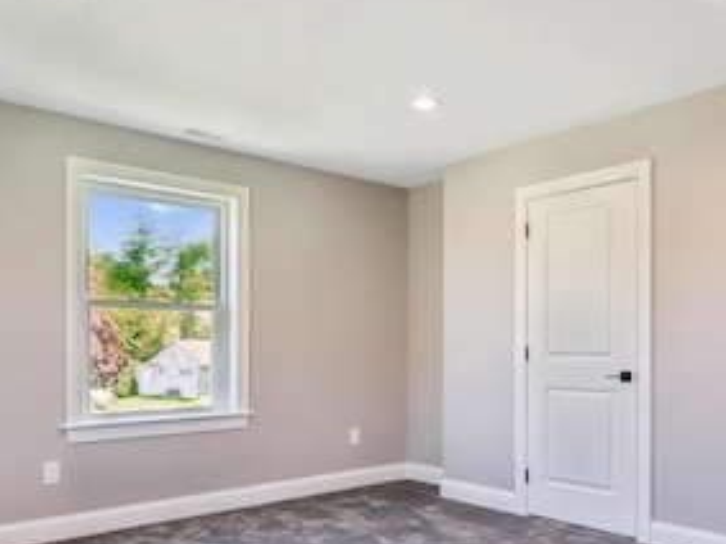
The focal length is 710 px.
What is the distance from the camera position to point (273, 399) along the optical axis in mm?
5087

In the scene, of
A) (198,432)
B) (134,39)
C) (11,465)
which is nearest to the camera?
(134,39)

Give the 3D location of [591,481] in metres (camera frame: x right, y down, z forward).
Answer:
(1.41, 1.29, 4.10)

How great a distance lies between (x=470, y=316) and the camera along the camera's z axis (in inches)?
198

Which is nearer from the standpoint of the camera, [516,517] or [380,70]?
[380,70]

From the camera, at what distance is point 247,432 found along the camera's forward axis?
4.91 metres

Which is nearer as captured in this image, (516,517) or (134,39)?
(134,39)

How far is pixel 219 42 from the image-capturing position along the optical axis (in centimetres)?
334

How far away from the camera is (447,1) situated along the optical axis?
9.63ft

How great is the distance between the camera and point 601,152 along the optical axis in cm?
428

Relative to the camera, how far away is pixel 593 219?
4.27 metres

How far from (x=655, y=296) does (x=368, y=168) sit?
96.3 inches

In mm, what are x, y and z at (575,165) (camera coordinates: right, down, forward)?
(1336, -636, 4426)

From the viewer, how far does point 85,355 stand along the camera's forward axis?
4.30 meters

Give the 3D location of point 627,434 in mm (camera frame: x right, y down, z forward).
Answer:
(1547, 956, 3927)

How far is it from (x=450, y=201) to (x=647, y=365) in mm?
2001

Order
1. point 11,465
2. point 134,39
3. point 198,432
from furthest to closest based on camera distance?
point 198,432, point 11,465, point 134,39

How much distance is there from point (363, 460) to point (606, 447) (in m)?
2.15

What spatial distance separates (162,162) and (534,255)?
2.47 metres

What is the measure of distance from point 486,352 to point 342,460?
148cm

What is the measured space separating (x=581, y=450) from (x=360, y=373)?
200 cm

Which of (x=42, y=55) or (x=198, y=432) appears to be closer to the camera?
(x=42, y=55)

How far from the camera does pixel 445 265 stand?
5307 millimetres
